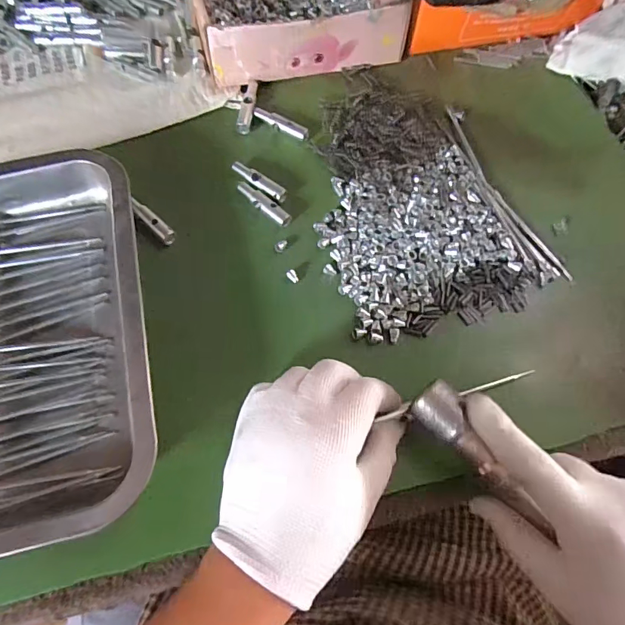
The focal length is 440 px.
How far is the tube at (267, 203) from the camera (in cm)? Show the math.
Edge pixels: (237, 184), (289, 222)
Real span ≈ 5.0 cm
Apparent span = √((289 − 237)² + (222 − 184)²) = 64 px
Distance from the camera = focal length × real span / apparent span = 440 × 5.0 / 64 = 34.4 cm
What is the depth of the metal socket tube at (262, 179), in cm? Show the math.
Edge pixels: (232, 163), (285, 198)
Real span ≈ 5.0 cm
Apparent span = √((285 − 232)² + (198 − 163)²) = 64 px
Distance from the camera = focal length × real span / apparent span = 440 × 5.0 / 64 = 34.4 cm
